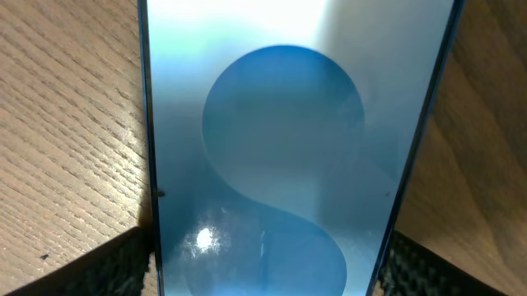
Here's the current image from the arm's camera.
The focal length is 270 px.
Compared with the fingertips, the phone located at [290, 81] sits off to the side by 0.008 meters to the right.
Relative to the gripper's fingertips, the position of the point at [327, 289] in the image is lower.
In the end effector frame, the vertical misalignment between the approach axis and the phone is 0.056 meters up.
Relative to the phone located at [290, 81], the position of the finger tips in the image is lower.
